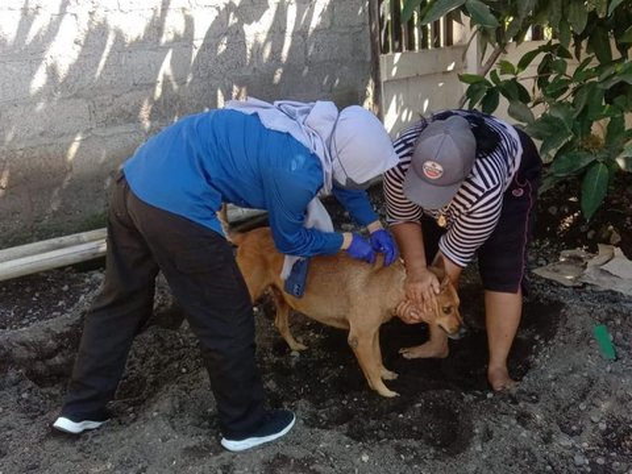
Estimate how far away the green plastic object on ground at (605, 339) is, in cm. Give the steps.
Endpoints: (598, 323), (612, 359)
Physical span ≈ 21.0 cm
Span in pixels = √((612 − 598)² + (359 − 323)²) = 39 px
Focal length ≈ 680 px
Depth = focal length × physical span / span in pixels = 680 × 21.0 / 39 = 366.2 cm
